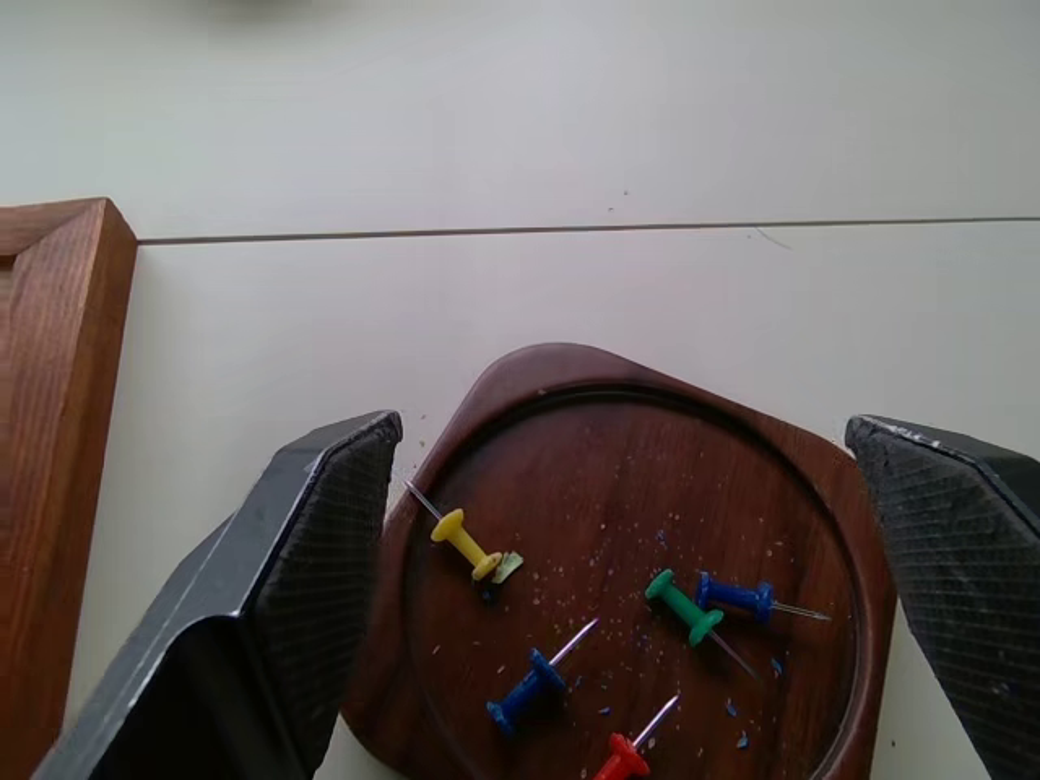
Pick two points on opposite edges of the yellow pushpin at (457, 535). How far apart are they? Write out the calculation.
Real span ≈ 2.8 cm
Opposite edges: (405, 483), (493, 571)
Apparent span = sqrt((493 - 405)^2 + (571 - 483)^2) = 124 px
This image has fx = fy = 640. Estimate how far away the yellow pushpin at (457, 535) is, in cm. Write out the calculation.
Distance = focal length * real span / apparent span = 640 * 2.8 / 124 = 14.5 cm
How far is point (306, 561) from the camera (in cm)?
6.6
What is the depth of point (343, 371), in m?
0.163
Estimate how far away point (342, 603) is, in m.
0.076
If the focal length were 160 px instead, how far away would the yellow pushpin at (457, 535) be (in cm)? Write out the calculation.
Distance = focal length * real span / apparent span = 160 * 2.8 / 124 = 3.6 cm
